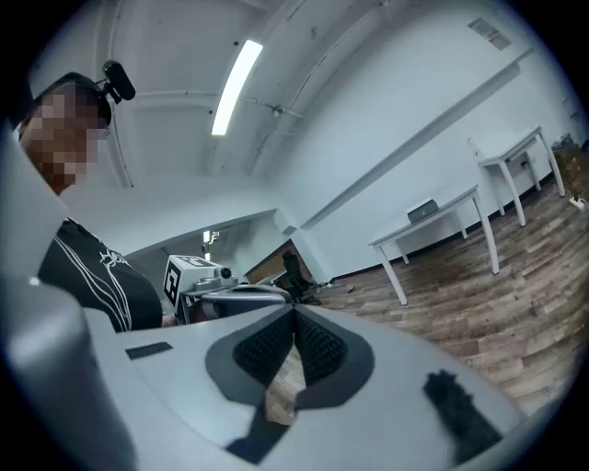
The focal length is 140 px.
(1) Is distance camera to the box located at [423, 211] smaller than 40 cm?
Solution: No
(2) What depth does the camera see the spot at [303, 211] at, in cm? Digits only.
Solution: 283.9
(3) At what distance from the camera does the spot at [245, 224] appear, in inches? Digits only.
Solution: 192.4
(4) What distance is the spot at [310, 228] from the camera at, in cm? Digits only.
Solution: 305.7
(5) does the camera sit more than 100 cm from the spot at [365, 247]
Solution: Yes
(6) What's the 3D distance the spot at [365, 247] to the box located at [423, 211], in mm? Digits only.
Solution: 1611
